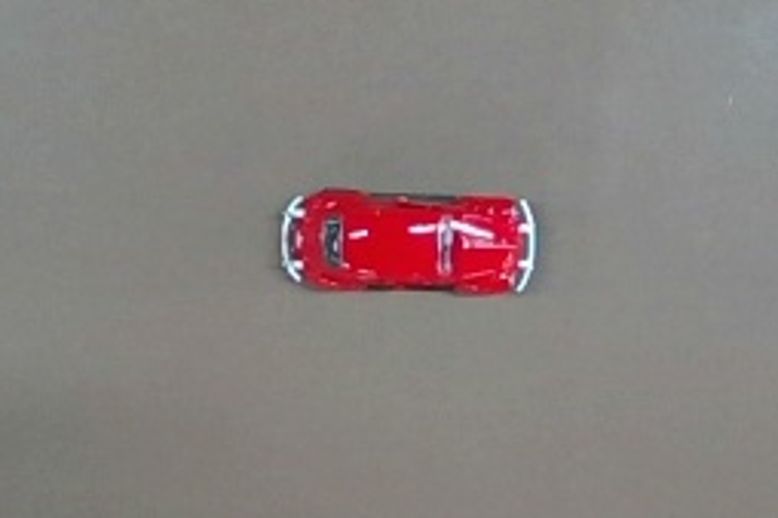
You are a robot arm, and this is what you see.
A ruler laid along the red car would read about 117 millimeters.
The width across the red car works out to 43 millimeters.
